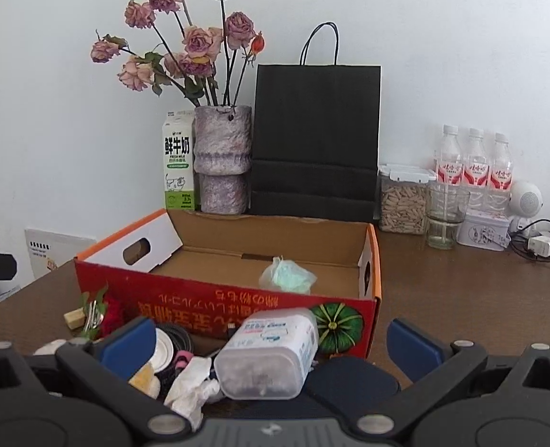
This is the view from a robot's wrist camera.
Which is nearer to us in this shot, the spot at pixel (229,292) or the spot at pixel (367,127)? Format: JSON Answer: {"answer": "spot at pixel (229,292)"}
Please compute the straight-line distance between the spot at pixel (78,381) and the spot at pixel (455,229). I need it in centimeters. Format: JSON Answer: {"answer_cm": 66.8}
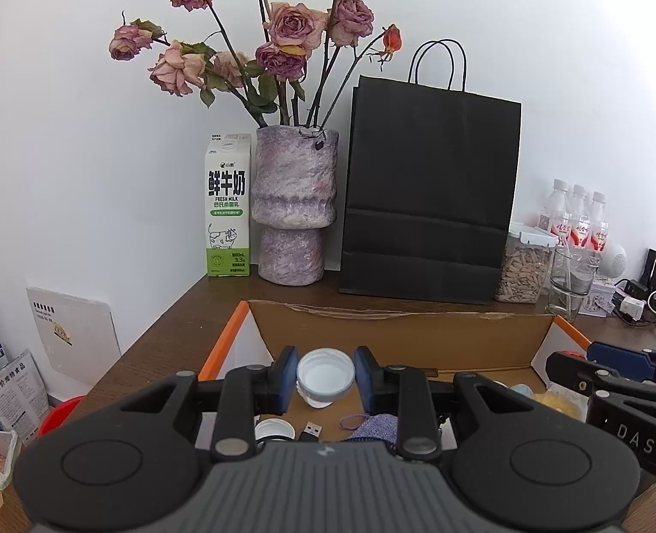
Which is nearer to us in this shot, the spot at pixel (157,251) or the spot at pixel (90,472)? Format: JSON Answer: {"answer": "spot at pixel (90,472)"}
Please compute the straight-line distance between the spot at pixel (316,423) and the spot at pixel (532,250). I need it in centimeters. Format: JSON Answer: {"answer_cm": 43.8}
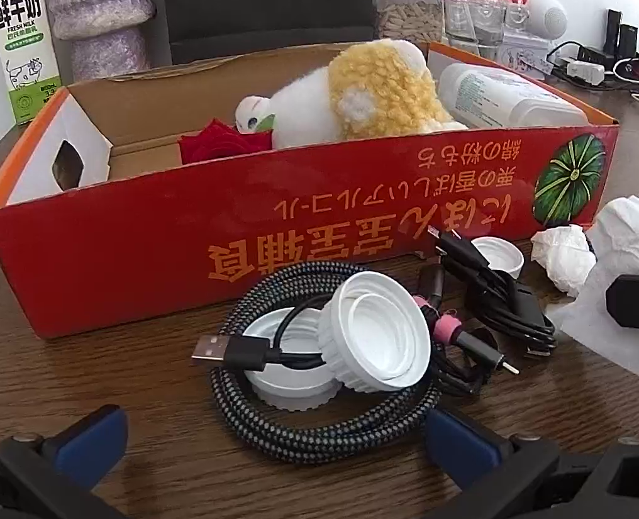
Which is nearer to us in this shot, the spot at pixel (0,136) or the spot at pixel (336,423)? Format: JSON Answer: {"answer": "spot at pixel (336,423)"}
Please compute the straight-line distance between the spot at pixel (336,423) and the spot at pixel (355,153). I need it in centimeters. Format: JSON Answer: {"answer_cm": 10.4}
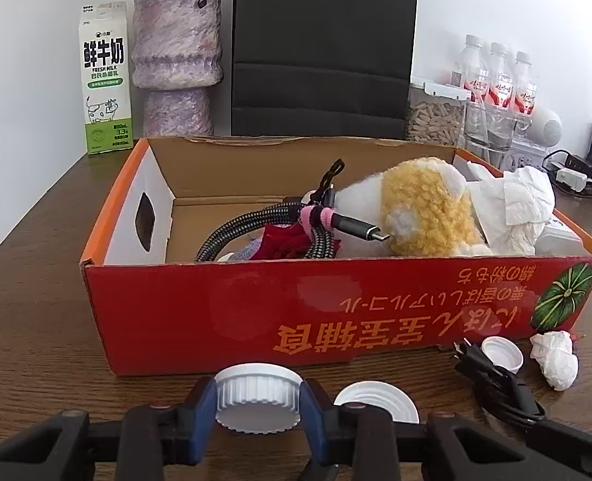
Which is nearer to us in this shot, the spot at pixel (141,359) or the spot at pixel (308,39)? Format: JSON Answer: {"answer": "spot at pixel (141,359)"}
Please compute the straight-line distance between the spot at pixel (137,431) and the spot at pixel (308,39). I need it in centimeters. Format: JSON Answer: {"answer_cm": 55.3}
